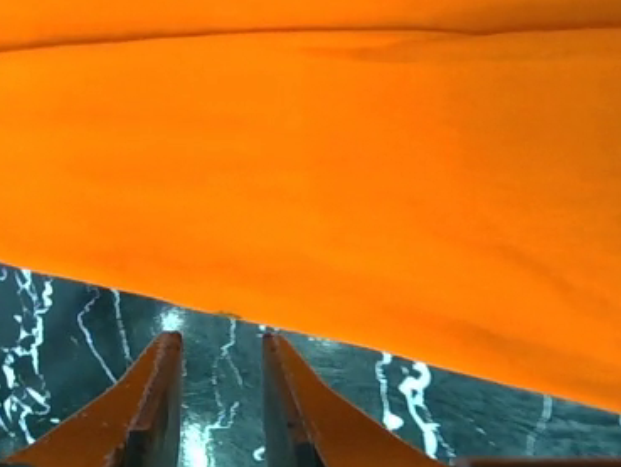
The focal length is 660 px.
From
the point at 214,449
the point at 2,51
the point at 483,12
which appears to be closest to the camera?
the point at 483,12

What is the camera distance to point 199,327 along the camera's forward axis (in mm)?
282

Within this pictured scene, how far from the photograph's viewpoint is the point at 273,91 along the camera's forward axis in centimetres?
22.9

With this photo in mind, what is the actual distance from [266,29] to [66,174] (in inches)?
4.35

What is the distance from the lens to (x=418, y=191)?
22.4cm

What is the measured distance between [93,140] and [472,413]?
0.18 metres

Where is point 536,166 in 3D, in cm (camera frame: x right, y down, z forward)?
(6.7, -2.0, 20.8)

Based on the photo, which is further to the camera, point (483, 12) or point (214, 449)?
point (214, 449)

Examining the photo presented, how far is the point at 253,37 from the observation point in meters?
0.23

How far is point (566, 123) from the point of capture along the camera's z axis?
0.662 ft

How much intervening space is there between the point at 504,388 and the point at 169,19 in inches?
6.96

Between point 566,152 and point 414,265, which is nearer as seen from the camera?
point 566,152

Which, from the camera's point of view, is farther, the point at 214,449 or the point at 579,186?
the point at 214,449

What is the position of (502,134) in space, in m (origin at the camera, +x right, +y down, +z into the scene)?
(0.057, -0.030, 0.209)

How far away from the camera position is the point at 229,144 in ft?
0.79

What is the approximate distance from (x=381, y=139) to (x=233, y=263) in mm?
77

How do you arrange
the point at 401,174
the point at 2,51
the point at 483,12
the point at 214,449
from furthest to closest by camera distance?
the point at 214,449, the point at 2,51, the point at 401,174, the point at 483,12

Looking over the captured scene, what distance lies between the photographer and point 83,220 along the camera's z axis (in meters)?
0.28

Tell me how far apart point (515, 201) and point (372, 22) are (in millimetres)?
71

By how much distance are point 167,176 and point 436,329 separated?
0.12 m

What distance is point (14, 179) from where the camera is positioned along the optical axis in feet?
0.93

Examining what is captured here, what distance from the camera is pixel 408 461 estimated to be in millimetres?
78

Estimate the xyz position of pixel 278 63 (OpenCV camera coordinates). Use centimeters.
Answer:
(-1.1, -5.7, 22.5)
